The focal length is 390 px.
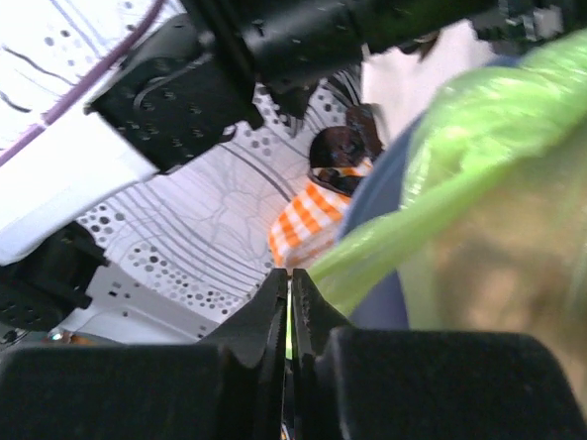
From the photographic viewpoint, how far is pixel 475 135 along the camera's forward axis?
0.517 feet

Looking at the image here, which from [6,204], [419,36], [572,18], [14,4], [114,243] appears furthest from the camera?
[114,243]

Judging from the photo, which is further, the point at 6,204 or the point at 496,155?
the point at 6,204

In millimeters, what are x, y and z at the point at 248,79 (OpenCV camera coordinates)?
(-23, -71, 196)

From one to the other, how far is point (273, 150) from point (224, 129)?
54.3 cm

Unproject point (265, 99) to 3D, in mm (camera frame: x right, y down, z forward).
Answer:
(-50, -215, 692)

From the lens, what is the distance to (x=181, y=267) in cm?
77.5

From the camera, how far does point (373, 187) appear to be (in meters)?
0.245

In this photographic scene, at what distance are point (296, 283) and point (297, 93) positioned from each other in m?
0.127

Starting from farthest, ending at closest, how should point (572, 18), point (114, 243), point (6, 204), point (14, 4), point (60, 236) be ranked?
point (114, 243) > point (14, 4) > point (60, 236) > point (6, 204) > point (572, 18)

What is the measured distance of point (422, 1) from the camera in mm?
165

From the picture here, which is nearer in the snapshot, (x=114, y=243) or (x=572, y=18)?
(x=572, y=18)

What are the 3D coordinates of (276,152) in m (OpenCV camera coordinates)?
(-0.032, -0.129, 0.739)

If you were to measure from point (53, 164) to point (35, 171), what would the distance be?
0.018 meters

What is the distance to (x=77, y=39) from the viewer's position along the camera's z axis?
0.565 m

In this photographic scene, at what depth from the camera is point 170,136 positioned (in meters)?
0.204

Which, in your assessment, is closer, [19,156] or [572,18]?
[572,18]

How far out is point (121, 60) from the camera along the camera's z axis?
0.214 m

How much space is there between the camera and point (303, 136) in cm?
74.2

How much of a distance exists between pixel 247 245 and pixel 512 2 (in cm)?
69.4

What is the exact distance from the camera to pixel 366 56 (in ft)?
0.610

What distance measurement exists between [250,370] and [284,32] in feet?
0.550

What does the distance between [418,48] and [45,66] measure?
0.566 meters
